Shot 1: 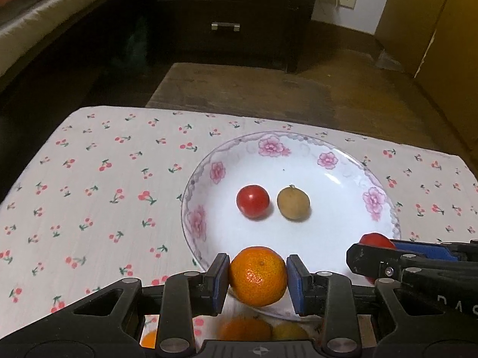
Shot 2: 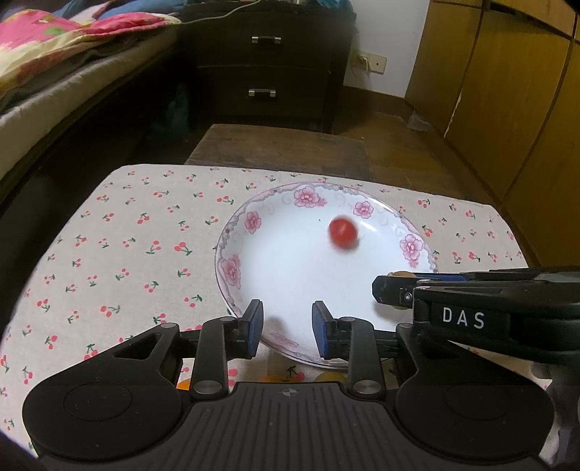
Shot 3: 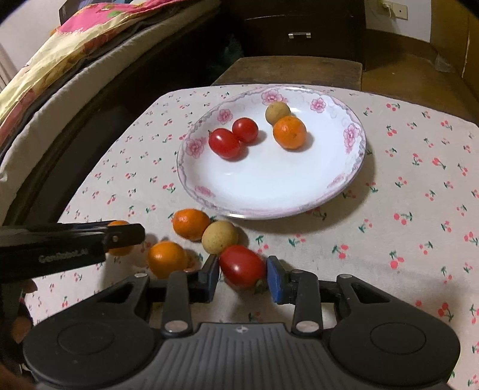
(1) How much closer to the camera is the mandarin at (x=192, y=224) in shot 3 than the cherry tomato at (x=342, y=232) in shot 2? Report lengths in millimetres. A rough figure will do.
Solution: 65 mm
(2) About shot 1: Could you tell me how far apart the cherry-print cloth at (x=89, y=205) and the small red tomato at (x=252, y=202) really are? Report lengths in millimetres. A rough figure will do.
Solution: 158 mm
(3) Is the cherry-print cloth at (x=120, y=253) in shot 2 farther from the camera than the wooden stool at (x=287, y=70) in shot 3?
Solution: no
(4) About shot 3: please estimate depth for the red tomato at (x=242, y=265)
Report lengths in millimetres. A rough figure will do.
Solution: 135 mm
